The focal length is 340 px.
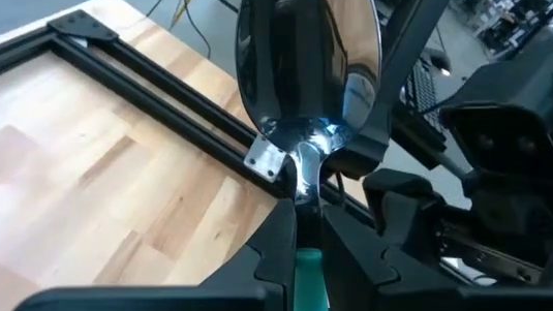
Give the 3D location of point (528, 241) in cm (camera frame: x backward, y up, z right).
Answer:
(-15.0, -3.9, 11.4)

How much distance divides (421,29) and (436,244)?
257 millimetres

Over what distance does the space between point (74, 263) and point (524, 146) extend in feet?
1.12

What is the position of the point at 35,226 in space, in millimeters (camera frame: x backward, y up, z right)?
(-297, -64, -216)

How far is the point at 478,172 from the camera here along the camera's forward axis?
0.571 feet

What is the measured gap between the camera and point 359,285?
2.73 inches

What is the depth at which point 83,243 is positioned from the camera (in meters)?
0.31

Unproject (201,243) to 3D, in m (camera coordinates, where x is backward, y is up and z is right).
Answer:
(-0.371, -0.098, -0.084)

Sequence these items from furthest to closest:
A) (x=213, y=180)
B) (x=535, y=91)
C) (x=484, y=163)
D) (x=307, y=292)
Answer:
1. (x=213, y=180)
2. (x=484, y=163)
3. (x=535, y=91)
4. (x=307, y=292)

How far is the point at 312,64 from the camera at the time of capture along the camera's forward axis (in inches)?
3.79

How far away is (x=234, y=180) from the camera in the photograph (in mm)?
450

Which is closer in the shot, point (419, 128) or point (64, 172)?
point (64, 172)

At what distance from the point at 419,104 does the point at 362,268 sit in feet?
2.29

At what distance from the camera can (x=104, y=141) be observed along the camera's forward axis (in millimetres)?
384

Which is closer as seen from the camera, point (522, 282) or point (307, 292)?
point (307, 292)

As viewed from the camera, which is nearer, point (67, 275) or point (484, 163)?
point (484, 163)

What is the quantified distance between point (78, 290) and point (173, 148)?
16.14 inches

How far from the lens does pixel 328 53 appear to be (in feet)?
0.31

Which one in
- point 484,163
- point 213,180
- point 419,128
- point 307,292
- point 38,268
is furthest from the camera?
point 419,128

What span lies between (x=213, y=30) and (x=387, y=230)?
222.5 centimetres

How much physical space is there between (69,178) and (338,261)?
0.34 meters

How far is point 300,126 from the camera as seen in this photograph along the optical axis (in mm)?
102

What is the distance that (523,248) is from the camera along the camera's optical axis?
0.15m
